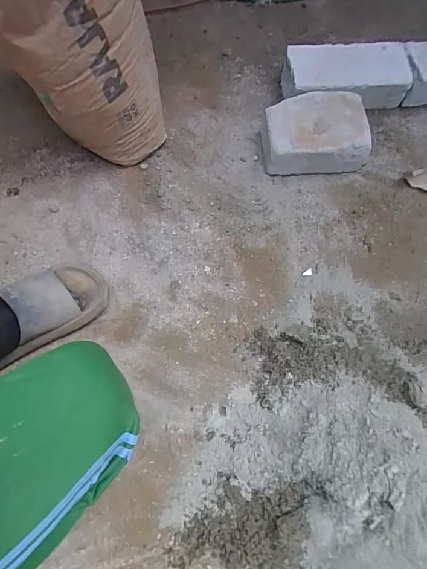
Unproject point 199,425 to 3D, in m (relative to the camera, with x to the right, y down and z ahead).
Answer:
(-0.023, 0.226, 0.565)

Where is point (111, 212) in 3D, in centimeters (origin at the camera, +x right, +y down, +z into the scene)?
(-20.1, -14.1, 69.0)

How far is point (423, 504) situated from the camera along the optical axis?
47.2 centimetres

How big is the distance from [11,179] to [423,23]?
129.6 centimetres

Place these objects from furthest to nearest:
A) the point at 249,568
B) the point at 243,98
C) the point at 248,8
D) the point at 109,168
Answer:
the point at 248,8
the point at 243,98
the point at 109,168
the point at 249,568

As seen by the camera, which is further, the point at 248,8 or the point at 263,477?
the point at 248,8

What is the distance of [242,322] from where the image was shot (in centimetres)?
63.6

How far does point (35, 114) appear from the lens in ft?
2.344

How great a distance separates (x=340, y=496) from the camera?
444 mm

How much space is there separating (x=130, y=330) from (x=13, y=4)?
1.527 feet

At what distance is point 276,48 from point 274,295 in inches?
25.98

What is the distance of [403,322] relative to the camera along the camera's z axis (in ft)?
2.117

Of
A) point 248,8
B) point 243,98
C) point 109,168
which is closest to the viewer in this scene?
point 109,168

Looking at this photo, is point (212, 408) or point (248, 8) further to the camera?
point (248, 8)

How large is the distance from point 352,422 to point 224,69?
0.817 m

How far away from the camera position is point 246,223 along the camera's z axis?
0.706m

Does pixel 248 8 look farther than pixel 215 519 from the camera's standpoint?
Yes

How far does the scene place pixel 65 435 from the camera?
13.23 inches

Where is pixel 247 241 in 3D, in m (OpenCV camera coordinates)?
(0.067, -0.084, 0.694)

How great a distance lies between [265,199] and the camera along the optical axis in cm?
72.9

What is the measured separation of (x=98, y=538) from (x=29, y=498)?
270 mm

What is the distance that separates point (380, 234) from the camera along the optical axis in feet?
2.367

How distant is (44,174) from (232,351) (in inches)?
20.24
